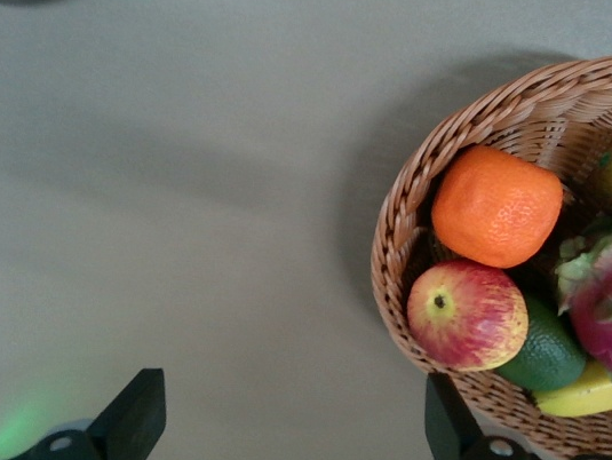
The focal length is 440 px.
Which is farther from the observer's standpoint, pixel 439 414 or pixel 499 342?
pixel 499 342

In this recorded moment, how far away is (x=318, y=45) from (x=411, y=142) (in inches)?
3.63

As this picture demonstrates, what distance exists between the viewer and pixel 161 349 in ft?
1.381

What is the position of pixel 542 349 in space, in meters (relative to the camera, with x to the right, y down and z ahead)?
(0.156, 0.079, 0.284)

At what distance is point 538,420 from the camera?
1.077 ft

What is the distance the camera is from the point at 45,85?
33.5 centimetres

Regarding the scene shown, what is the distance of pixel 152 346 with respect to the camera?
421 mm

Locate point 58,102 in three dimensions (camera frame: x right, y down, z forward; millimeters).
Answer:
(-186, -96, 339)

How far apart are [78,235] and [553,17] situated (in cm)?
39.2

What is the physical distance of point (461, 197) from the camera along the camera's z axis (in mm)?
253

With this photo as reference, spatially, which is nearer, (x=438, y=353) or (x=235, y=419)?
(x=438, y=353)

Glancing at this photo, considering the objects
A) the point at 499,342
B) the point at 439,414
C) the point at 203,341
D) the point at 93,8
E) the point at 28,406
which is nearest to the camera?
the point at 439,414

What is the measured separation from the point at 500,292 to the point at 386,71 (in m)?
0.162

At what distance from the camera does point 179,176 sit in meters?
0.350

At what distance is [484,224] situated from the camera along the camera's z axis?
0.248m

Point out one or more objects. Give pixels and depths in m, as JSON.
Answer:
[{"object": "apple", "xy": [466, 312], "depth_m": 0.251}]

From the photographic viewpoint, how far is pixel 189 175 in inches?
13.70

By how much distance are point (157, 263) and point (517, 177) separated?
289mm
